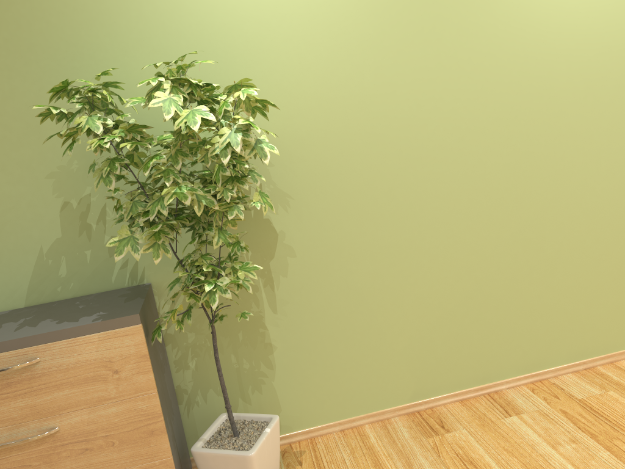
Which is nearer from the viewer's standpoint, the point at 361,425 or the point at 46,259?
the point at 46,259

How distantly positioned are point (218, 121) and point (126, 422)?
1.22 metres

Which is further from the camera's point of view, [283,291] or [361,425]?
[361,425]

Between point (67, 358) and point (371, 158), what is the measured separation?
1.58 metres

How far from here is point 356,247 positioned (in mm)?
2679

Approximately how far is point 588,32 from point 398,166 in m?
1.18

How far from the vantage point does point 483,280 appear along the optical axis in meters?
2.84

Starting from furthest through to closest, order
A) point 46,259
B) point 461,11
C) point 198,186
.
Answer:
1. point 461,11
2. point 46,259
3. point 198,186

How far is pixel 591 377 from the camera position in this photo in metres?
2.95

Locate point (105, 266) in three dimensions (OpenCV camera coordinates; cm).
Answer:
(-94, 15, 247)

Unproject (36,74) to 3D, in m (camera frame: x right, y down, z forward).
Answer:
(-1.16, -0.67, 2.28)

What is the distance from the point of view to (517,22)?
264 centimetres

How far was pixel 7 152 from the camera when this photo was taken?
7.58ft

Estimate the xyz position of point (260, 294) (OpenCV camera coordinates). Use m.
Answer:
(-0.25, 0.29, 2.63)

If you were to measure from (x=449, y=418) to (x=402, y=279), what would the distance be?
756 millimetres

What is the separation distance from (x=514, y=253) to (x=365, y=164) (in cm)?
95

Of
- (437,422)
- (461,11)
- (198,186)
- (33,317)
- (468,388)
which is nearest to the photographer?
(198,186)

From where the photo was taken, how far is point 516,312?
9.56ft

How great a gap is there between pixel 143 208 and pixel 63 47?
2.65 ft

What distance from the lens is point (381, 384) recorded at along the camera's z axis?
112 inches

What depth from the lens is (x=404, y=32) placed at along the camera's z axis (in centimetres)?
254

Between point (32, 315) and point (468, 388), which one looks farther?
point (468, 388)

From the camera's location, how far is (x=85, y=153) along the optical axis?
2369mm
